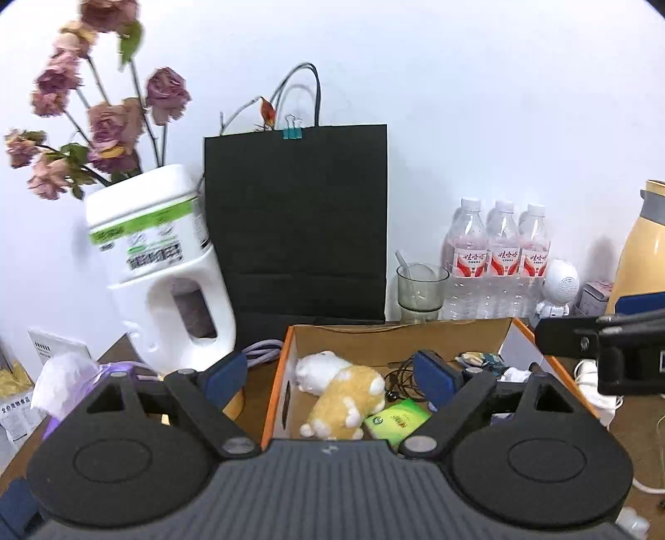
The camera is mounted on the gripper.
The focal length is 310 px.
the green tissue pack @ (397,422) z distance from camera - 302 millimetres.
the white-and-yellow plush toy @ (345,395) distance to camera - 306 millimetres.
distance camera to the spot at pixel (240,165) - 383 millimetres.
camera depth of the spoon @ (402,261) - 517 millimetres.
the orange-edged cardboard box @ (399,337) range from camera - 408 millimetres.
